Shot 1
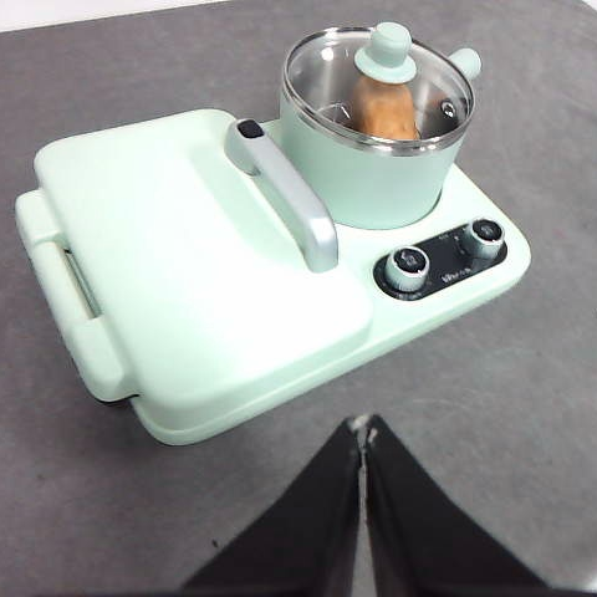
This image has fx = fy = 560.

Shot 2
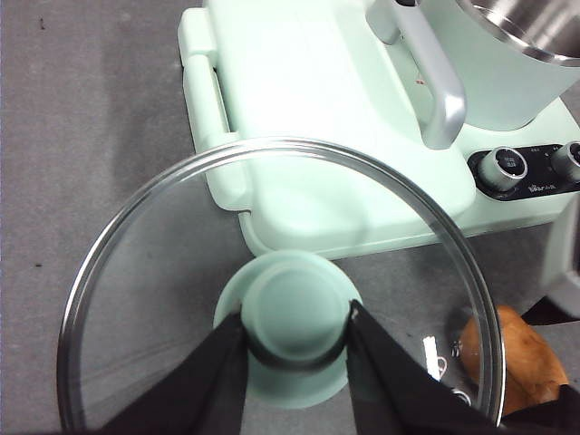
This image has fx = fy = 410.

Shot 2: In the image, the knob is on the right.
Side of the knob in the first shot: right.
